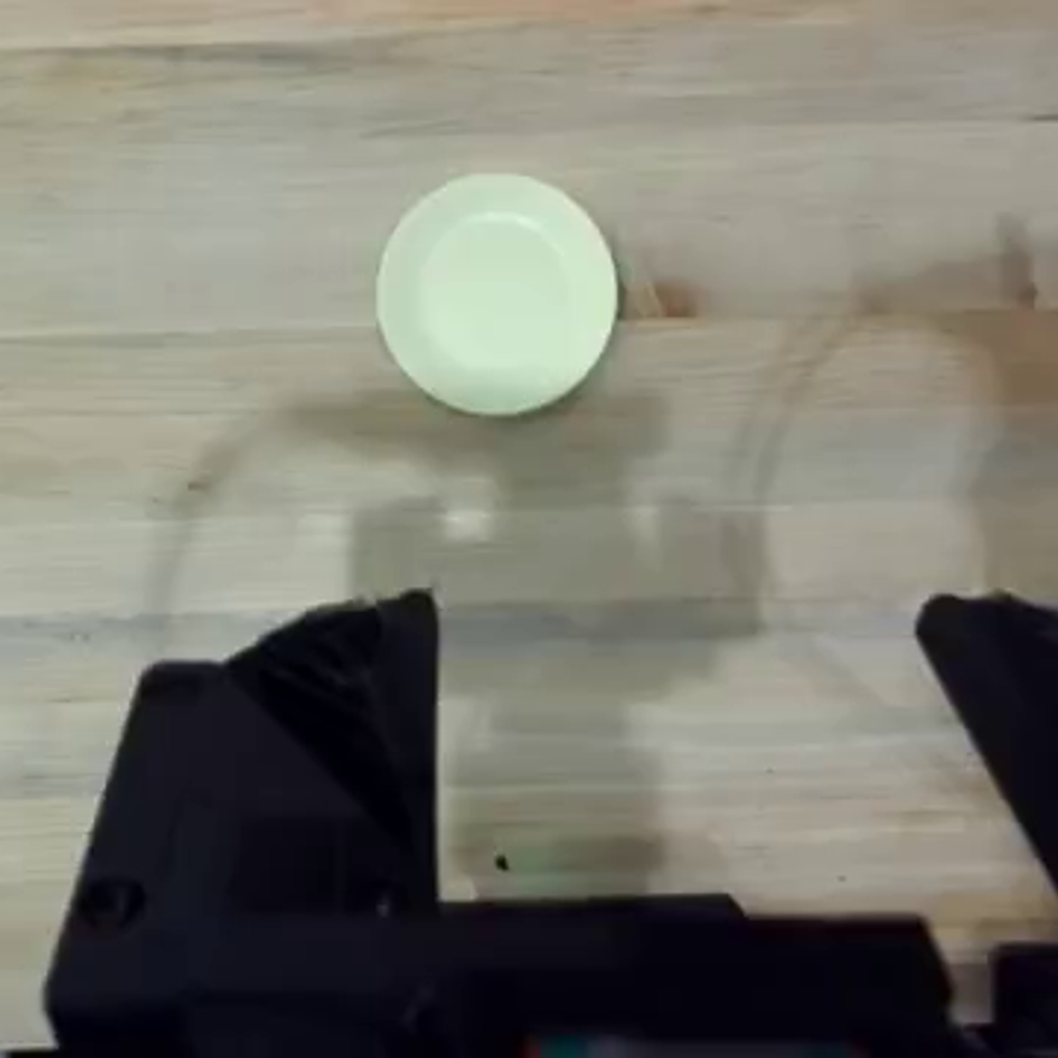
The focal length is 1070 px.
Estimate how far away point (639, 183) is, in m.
0.520
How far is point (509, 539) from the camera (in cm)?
53.1
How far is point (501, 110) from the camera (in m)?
0.519
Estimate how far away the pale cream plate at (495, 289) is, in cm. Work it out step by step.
True size ≈ 11.6 cm
Edge pixels: (496, 174), (496, 415)
Apparent size = 415 − 174 = 241 px
Depth = focal length × true size ÷ apparent size = 1070 × 11.6 ÷ 241 = 51.5 cm
